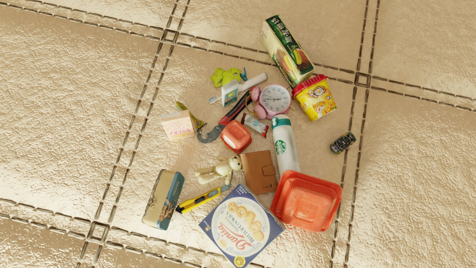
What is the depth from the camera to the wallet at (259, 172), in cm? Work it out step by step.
Edges: (255, 151), (264, 193)
Physical size across the line of sight ≈ 13.1 cm
Size in the image = sqrt((264 - 255)^2 + (193 - 151)^2) = 43 px
Focal length ≈ 340 px
Depth = focal length * physical size / size in the image = 340 * 13.1 / 43 = 103.6 cm
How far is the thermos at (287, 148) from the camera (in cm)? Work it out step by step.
Edges: (279, 114), (289, 170)
Physical size across the line of sight ≈ 17.8 cm
Size in the image = sqrt((289 - 279)^2 + (170 - 114)^2) = 57 px
Depth = focal length * physical size / size in the image = 340 * 17.8 / 57 = 106.2 cm
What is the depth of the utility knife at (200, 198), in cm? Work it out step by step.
Edges: (176, 211), (230, 184)
Physical size across the line of sight ≈ 18.5 cm
Size in the image = sqrt((230 - 176)^2 + (211 - 184)^2) = 60 px
Depth = focal length * physical size / size in the image = 340 * 18.5 / 60 = 104.8 cm
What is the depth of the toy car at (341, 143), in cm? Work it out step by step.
Edges: (331, 151), (353, 134)
Physical size across the line of sight ≈ 8.9 cm
Size in the image = sqrt((353 - 331)^2 + (151 - 134)^2) = 28 px
Depth = focal length * physical size / size in the image = 340 * 8.9 / 28 = 108.1 cm
